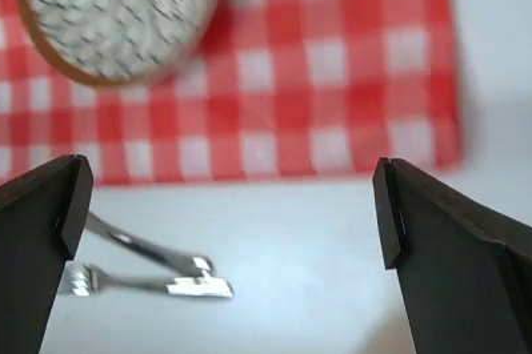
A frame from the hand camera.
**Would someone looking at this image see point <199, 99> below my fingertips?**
no

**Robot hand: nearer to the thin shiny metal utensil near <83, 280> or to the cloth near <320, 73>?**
the cloth

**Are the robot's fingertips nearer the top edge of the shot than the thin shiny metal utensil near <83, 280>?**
yes

